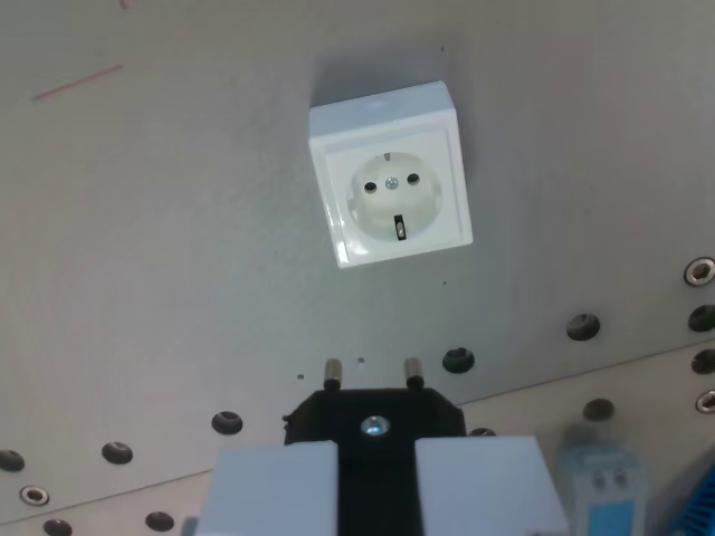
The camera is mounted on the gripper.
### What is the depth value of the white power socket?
About 11.4 inches

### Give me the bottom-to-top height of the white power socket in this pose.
About 2.0 inches

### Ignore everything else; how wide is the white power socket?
About 2.3 inches

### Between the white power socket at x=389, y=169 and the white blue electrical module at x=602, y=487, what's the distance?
About 8.8 inches

